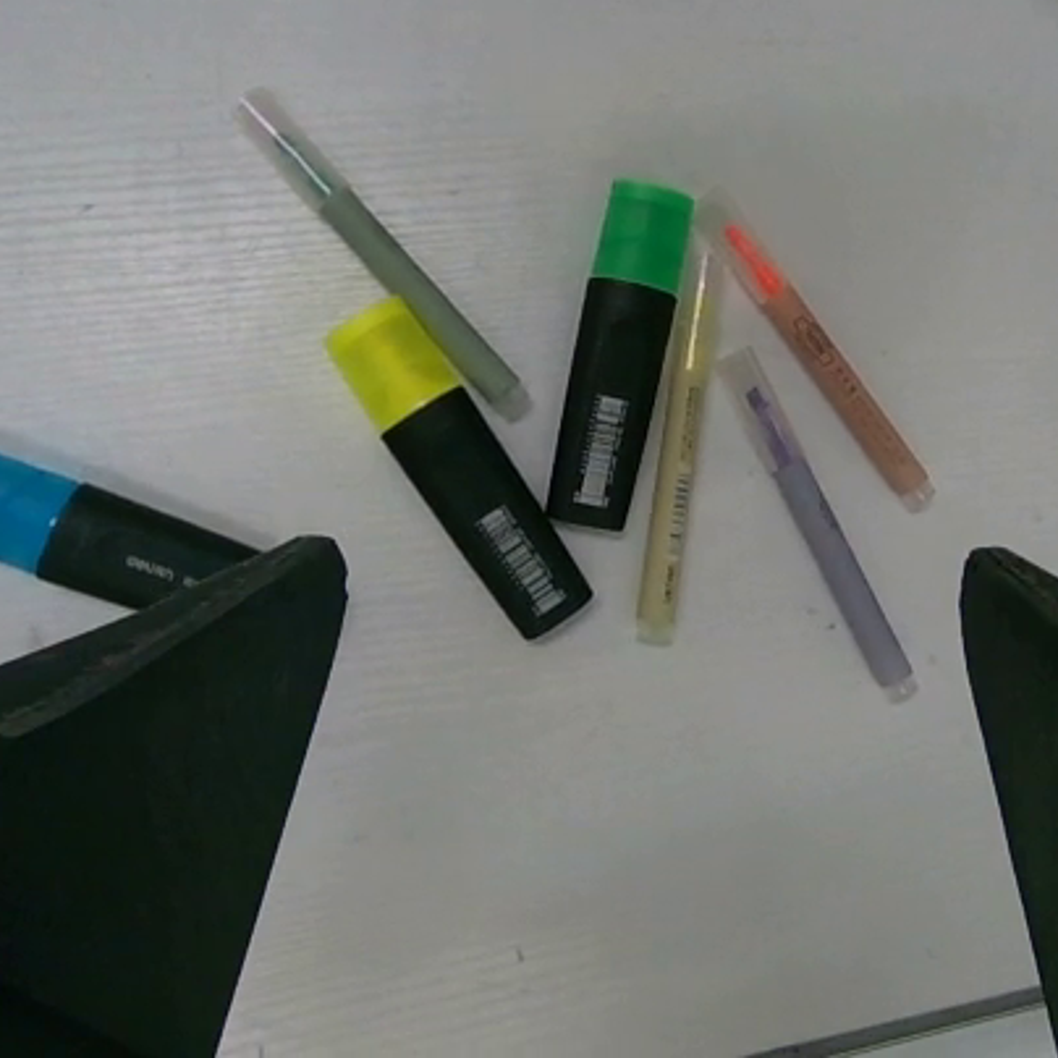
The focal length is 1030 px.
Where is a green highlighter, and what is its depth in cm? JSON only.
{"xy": [632, 278], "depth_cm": 30.4}
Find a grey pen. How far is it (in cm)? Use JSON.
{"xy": [284, 142], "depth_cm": 29.6}
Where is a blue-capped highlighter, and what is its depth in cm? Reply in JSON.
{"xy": [56, 527], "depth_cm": 26.4}
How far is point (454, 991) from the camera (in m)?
0.286
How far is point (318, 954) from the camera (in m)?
0.279
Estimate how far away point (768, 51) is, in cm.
33.8
